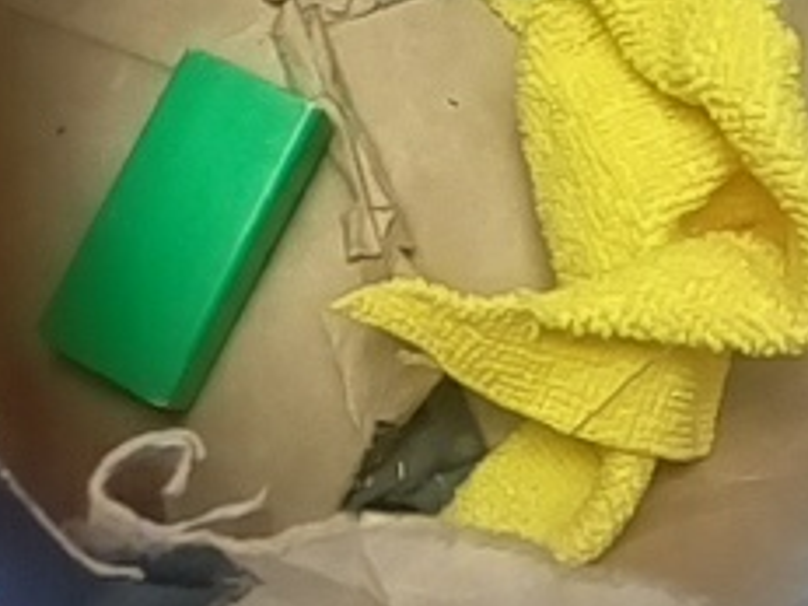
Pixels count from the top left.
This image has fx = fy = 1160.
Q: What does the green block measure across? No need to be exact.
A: 0.03 metres
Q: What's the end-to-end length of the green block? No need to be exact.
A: 0.06 metres
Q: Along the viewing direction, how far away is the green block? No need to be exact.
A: 0.21 metres
